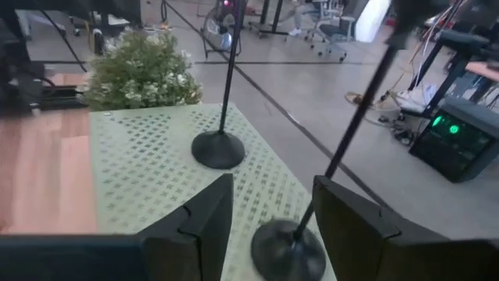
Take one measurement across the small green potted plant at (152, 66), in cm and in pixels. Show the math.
Physical size ≈ 15.2 cm
Edges: (89, 71), (191, 64)
Apparent size = √((191 - 89)² + (71 - 64)²) = 102 px
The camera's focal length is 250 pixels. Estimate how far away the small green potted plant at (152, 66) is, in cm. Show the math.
Depth = focal length × physical size / apparent size = 250 × 15.2 / 102 = 37.3 cm
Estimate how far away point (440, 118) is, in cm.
216.5
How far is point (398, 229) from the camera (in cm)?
6.2
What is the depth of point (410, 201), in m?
1.814
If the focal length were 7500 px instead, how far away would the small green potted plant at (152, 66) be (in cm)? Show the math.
Depth = focal length × physical size / apparent size = 7500 × 15.2 / 102 = 1117.6 cm
